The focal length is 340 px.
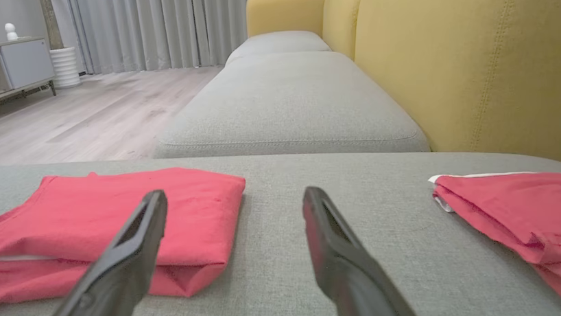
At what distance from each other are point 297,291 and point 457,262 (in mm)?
127

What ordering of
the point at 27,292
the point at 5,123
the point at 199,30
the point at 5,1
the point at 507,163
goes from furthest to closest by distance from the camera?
the point at 199,30
the point at 5,1
the point at 5,123
the point at 507,163
the point at 27,292

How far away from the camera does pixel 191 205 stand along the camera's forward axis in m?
0.27

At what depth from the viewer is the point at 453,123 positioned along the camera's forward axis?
0.65 metres

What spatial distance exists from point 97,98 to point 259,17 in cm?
144.3

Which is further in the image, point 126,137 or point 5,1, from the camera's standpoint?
point 5,1

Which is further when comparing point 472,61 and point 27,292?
point 472,61

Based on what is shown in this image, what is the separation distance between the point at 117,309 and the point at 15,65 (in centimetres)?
300.5

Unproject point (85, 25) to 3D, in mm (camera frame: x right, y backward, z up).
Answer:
(-2129, -3475, 1459)

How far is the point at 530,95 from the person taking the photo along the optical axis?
1.831ft

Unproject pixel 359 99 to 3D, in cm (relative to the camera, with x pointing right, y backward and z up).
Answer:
(17.3, -79.2, 12.8)

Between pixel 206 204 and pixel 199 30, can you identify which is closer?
pixel 206 204

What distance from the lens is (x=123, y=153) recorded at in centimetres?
147.1

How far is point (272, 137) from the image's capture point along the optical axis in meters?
0.65

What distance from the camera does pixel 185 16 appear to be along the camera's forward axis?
3471mm

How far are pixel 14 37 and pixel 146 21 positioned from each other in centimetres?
132.9

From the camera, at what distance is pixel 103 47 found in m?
3.57

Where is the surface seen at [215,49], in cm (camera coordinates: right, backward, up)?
(-70.3, -360.0, 115.7)

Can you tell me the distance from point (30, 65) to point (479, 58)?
2962mm

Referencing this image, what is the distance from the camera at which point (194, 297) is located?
23.2 cm

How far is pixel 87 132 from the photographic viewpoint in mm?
1768

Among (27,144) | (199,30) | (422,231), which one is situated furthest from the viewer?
(199,30)

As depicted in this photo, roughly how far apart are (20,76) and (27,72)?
0.09m
